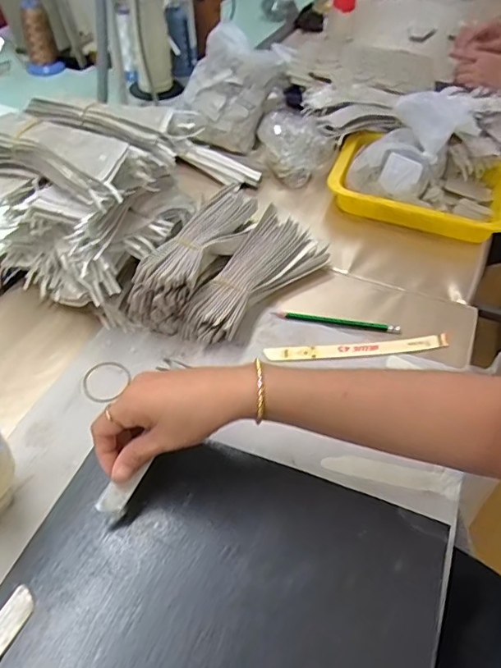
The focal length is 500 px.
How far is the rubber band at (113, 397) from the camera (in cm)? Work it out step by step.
Edge pixels: (82, 380), (131, 380)
Actual span ≈ 5.1 cm
Span in pixels = 131 − 82 = 49 px
Distance = focal length × actual span ÷ span in pixels = 500 × 5.1 ÷ 49 = 52.0 cm
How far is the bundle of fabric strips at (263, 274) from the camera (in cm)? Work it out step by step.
Edge pixels: (298, 223), (199, 342)
Actual span ≈ 18.3 cm
Span in pixels = √((298 − 199)² + (342 − 223)²) = 155 px
Distance = focal length × actual span ÷ span in pixels = 500 × 18.3 ÷ 155 = 59.0 cm
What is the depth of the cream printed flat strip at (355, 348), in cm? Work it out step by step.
Edge pixels: (265, 357), (447, 342)
Actual span ≈ 20.1 cm
Span in pixels = √((447 − 265)² + (357 − 342)²) = 183 px
Distance = focal length × actual span ÷ span in pixels = 500 × 20.1 ÷ 183 = 54.9 cm
